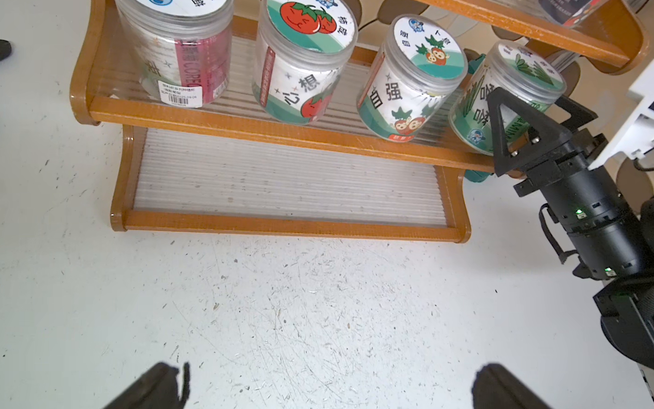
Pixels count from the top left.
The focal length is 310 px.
Is the shelf at (222, 128) nearer than 0.1 m to the camera or not?
Answer:
No
What's the distance from my viewpoint to the bare table at (30, 288)?
Answer:
0.324 m
Report the point-to-point distance between the shelf at (222, 128) and the point at (94, 35).
Answer:
0.121 m
